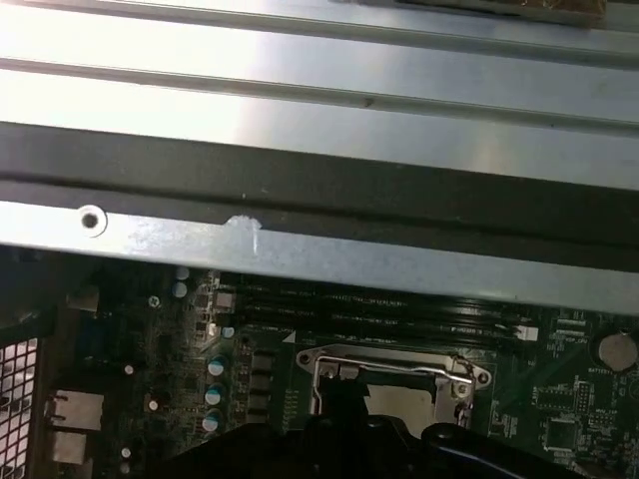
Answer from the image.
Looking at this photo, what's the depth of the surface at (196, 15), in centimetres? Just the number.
22.7

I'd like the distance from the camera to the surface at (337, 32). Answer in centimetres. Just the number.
23.1

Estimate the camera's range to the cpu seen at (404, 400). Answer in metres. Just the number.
0.202

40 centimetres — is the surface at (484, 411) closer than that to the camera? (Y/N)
Y

